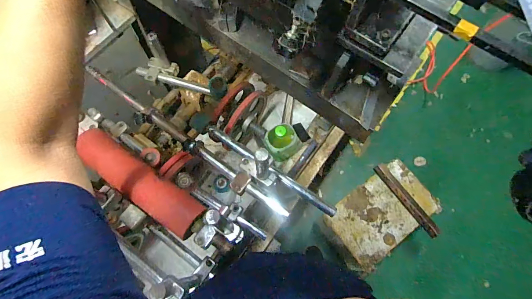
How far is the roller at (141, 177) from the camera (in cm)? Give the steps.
Edges: (77, 138), (193, 222)
Physical size ~ 30.6 cm
Size in pixels = sqrt((193 - 77)**2 + (222 - 138)**2) = 143 px
Focal length ~ 290 px
Distance from the camera = focal length * physical size / size in pixels = 290 * 30.6 / 143 = 62.1 cm
